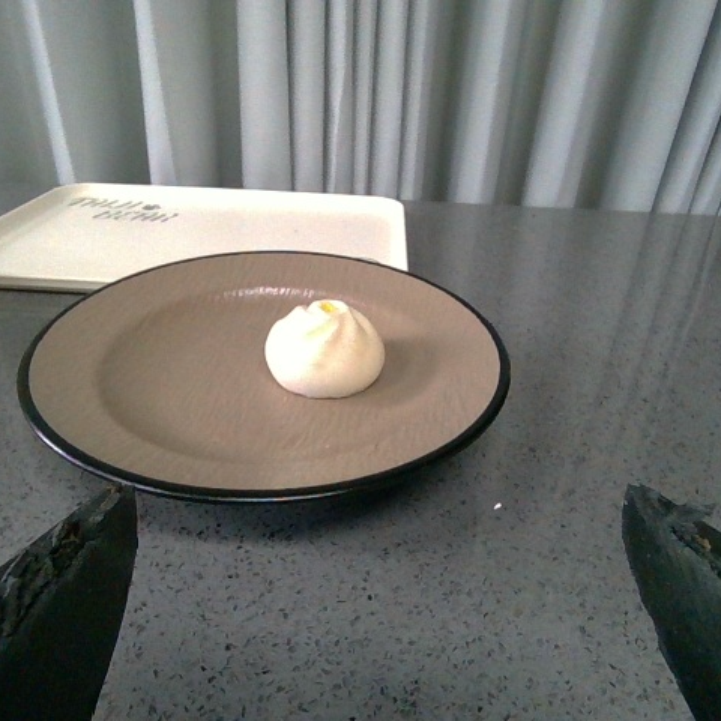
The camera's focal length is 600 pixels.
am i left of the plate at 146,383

No.

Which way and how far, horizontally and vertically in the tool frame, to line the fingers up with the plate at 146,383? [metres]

Left 0.093 m, then down 0.084 m.

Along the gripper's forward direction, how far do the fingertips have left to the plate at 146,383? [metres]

0.174 m.

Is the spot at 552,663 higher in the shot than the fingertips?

No.

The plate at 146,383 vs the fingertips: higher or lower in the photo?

Higher.

